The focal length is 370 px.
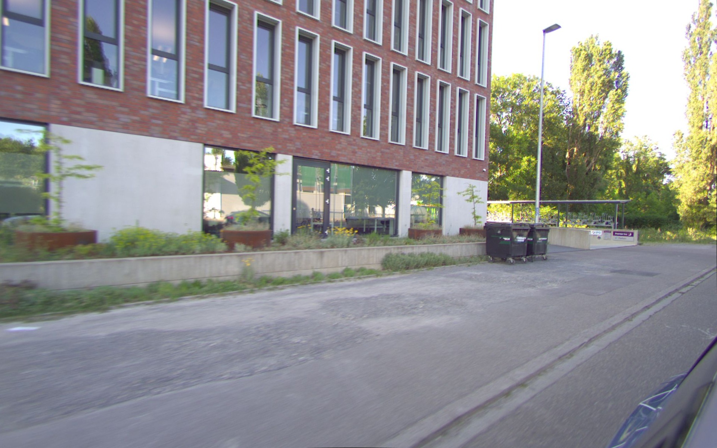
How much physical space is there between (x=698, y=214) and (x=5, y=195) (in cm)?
6089

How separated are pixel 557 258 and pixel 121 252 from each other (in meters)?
13.8

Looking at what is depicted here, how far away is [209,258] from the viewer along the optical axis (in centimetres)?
729

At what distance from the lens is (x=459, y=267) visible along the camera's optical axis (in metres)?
10.6

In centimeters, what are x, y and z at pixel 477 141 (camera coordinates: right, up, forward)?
(604, 366, 1808)

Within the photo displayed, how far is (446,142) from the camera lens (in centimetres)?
1621

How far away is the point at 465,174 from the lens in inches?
672

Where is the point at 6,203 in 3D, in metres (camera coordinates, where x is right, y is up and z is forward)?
(-7.32, 0.32, 7.81)

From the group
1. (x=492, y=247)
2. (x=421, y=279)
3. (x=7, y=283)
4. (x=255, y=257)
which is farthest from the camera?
(x=492, y=247)

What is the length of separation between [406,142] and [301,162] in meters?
4.71

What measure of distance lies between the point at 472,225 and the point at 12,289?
1346cm

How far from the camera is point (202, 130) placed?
32.8 ft

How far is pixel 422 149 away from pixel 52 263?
12.6 m

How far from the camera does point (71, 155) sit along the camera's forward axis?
8.30 m

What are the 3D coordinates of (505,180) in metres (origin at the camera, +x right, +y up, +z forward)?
(20.27, 5.01, 49.44)

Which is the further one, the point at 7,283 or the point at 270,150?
the point at 270,150

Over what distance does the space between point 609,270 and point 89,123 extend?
47.3 feet

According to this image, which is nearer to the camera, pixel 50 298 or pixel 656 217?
pixel 50 298

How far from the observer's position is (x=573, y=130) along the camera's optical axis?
5715cm

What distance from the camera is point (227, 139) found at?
10429 mm

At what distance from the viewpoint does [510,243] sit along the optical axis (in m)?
11.9

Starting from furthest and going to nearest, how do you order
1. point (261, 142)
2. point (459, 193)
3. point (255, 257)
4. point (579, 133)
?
point (579, 133) → point (459, 193) → point (261, 142) → point (255, 257)

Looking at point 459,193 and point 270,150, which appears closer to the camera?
point 270,150
